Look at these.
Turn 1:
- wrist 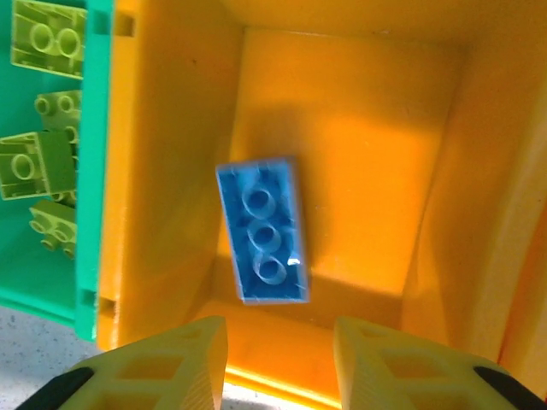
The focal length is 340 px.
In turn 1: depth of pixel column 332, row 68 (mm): 152
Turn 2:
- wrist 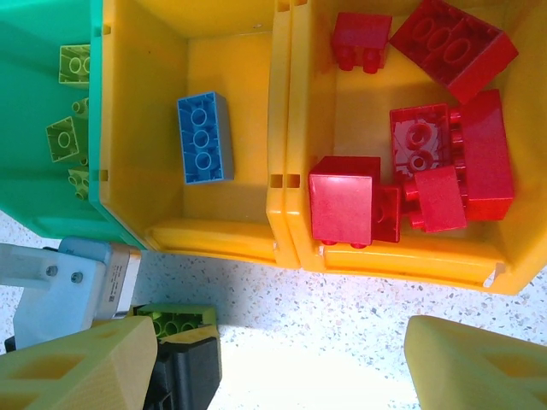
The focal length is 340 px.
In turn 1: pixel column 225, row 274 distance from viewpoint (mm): 182
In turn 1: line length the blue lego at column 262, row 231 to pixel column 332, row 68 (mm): 80
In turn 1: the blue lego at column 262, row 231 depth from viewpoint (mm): 147
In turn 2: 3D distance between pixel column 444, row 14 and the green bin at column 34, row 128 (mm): 312
